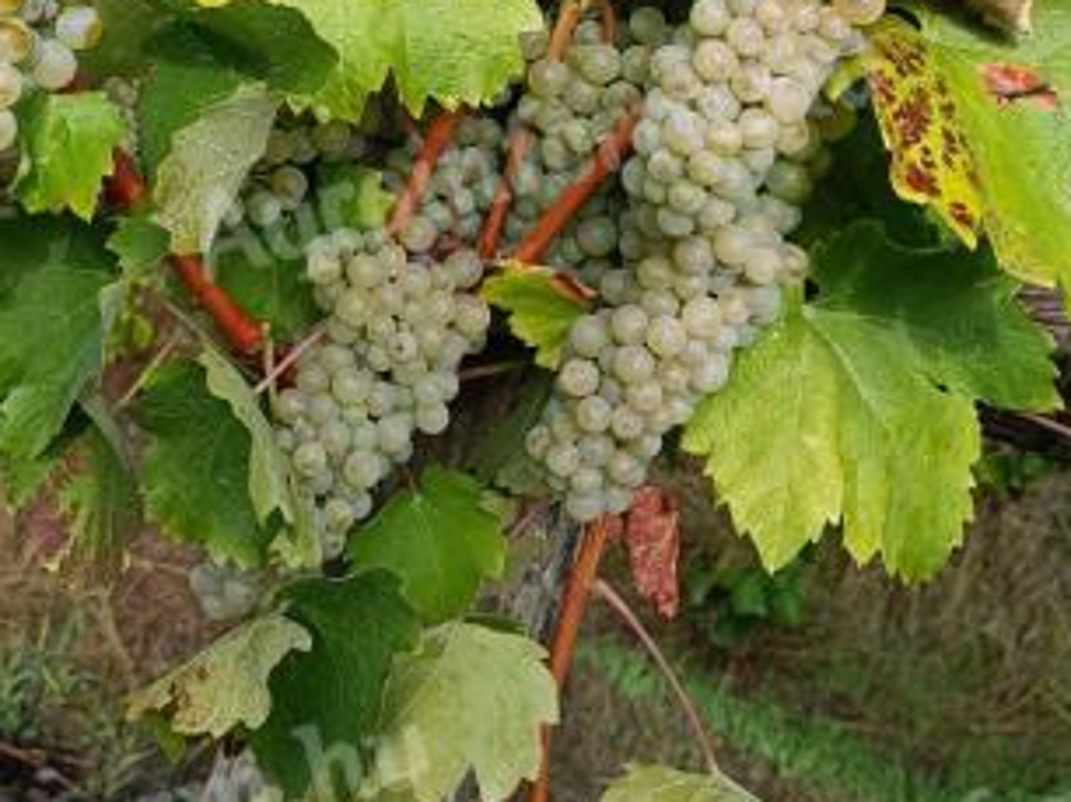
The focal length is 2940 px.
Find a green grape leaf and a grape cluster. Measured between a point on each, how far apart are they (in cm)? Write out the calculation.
Green grape leaf: pixel (873, 404), depth ~ 104.0 cm
Grape cluster: pixel (747, 71), depth ~ 95.1 cm
Gap across the image ~ 12.8 cm
Depth gap = 104.0 - 95.1 = 8.9 cm
Distance = sqrt(gap across the image**2 + depth gap**2) = sqrt(12.8**2 + 8.9**2) = 15.6 cm
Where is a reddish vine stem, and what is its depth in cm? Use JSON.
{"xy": [561, 677], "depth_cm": 115.1}
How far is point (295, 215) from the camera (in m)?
1.084
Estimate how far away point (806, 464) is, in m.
1.041
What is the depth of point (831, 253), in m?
1.048
